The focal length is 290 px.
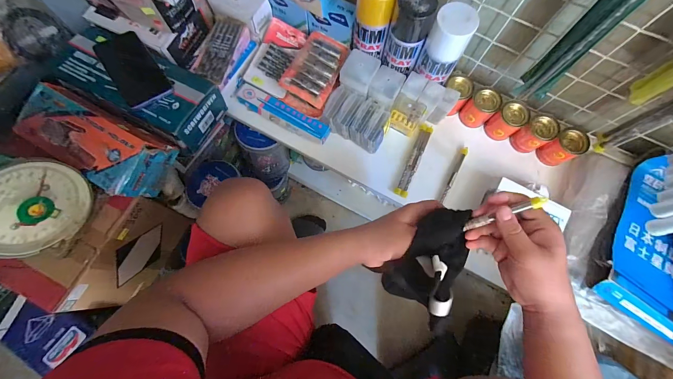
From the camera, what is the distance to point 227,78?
573 mm

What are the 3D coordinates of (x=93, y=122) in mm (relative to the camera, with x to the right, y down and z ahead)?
(-382, -105, 456)

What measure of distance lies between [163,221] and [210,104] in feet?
0.839

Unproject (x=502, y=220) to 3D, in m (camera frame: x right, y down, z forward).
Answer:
(0.197, 0.036, 0.342)

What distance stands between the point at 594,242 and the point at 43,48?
1.042m

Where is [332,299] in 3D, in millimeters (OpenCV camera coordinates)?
(-11, 313, 827)

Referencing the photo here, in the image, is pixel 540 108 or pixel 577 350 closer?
pixel 577 350

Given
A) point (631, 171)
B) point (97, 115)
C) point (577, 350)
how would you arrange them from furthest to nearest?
point (631, 171)
point (97, 115)
point (577, 350)

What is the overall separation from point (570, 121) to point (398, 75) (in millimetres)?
364

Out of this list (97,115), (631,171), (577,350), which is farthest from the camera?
(631,171)

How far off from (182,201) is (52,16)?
0.392 m

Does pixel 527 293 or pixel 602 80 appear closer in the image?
pixel 527 293

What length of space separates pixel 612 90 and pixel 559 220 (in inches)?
8.90

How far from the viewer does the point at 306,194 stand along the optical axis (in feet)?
3.106

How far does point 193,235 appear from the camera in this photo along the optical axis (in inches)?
16.72

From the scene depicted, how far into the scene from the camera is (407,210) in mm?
390

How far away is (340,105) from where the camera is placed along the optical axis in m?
0.550

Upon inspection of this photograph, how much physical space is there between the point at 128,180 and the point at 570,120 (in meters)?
0.802

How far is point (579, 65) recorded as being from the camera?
1.604ft

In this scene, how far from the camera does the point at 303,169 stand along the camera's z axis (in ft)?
2.888

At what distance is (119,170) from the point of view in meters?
0.435

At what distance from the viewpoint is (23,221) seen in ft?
1.264

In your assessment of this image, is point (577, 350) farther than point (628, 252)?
No
